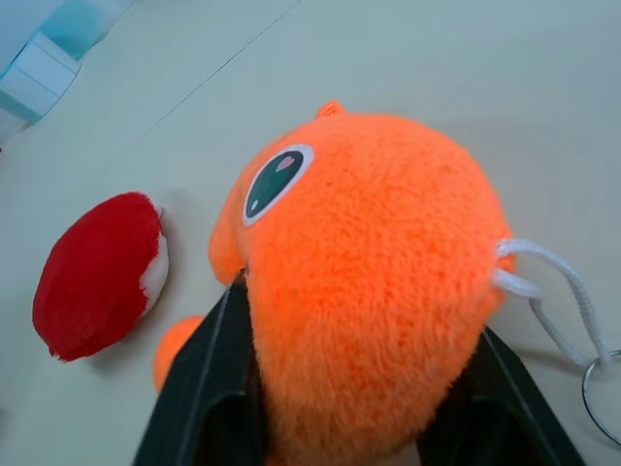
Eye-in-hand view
- the point at column 254, row 47 camera depth: 27.6 centimetres.
- closer one (the point at column 167, row 209, the point at column 394, row 166): The point at column 394, row 166.
- the orange plush toy near column 369, row 252 z-depth: 5.8 centimetres.
